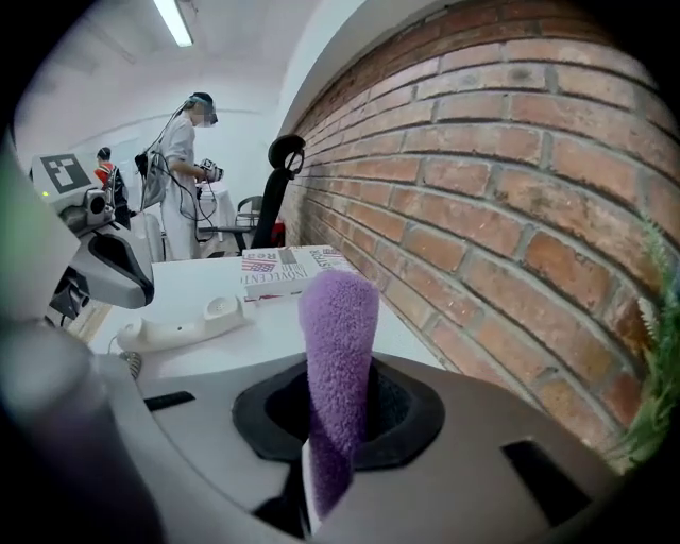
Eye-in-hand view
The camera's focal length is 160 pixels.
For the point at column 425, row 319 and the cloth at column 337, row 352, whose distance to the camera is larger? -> the point at column 425, row 319
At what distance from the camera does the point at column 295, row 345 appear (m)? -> 0.221 m
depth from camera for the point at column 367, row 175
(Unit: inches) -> 14.6 in
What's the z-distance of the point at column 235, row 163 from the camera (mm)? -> 2152 mm
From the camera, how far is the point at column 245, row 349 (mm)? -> 194 mm
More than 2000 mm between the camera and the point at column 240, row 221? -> yes
